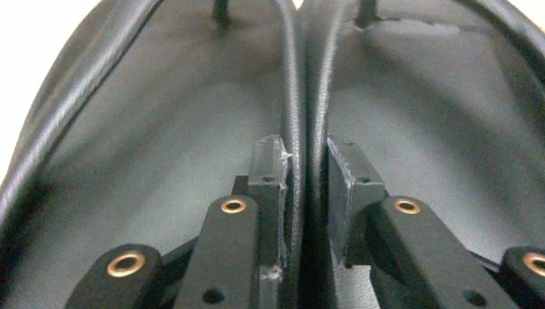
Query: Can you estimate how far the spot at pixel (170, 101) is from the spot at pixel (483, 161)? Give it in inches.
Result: It comes to 6.3 in.
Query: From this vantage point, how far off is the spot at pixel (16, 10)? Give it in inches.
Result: Estimated at 9.5 in.
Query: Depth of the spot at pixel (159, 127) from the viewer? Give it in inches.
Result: The depth is 6.0 in.
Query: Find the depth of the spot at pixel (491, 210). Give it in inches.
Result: Roughly 4.8 in.
